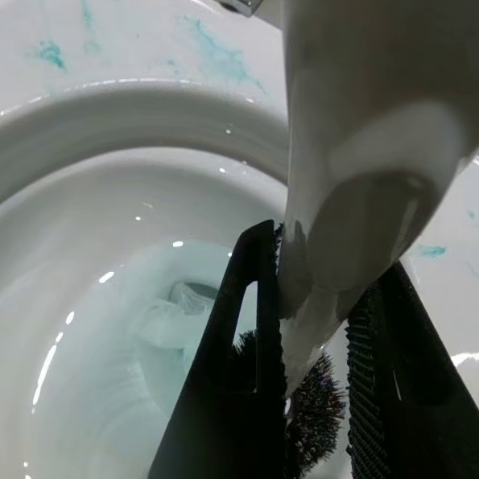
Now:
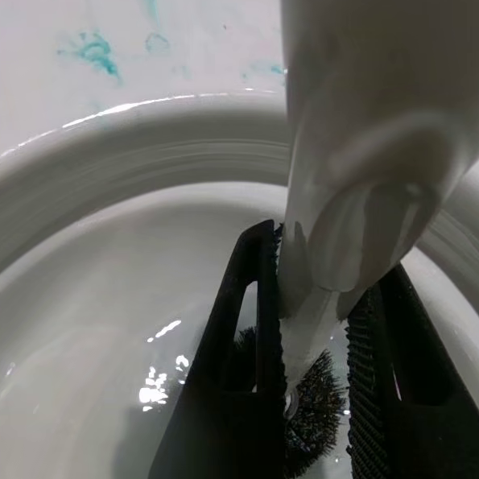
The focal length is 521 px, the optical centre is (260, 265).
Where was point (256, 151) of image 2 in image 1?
[168, 122]
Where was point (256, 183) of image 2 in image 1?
[175, 148]
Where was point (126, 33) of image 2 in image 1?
[70, 41]
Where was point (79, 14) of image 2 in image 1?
[38, 29]
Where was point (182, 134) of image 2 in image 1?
[111, 109]
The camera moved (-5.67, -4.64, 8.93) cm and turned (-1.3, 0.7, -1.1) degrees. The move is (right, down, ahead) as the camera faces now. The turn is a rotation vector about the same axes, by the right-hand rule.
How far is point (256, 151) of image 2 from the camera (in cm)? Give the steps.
Same point in image 1: (168, 122)
Lens distortion: small
Corrected for the turn = (168, 122) rotated by (1.3, -0.7, 1.1) degrees = (164, 107)
Disparity in x = 164 − 256 = -92 px
Pixels from centre = 164 − 260 = -96 px
Depth = (focal length × move right − pixels from centre × move ahead) ÷ disparity = (521 × (-5.67) − (-96) × 8.93) ÷ (-92) = (-2954.07 − (-857.28)) ÷ (-92) = -2096.79 ÷ (-92) = 22.8 cm
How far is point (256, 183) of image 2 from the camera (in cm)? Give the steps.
Same point in image 1: (175, 148)
Lens distortion: small
Corrected for the turn = (175, 148) rotated by (1.3, -0.7, 1.1) degrees = (170, 134)
Disparity in x = 170 − 256 = -86 px
Pixels from centre = 170 − 260 = -90 px
Depth = (focal length × move right − pixels from centre × move ahead) ÷ disparity = (521 × (-5.67) − (-90) × 8.93) ÷ (-86) = (-2954.07 − (-803.7)) ÷ (-86) = -2150.37 ÷ (-86) = 25.0 cm
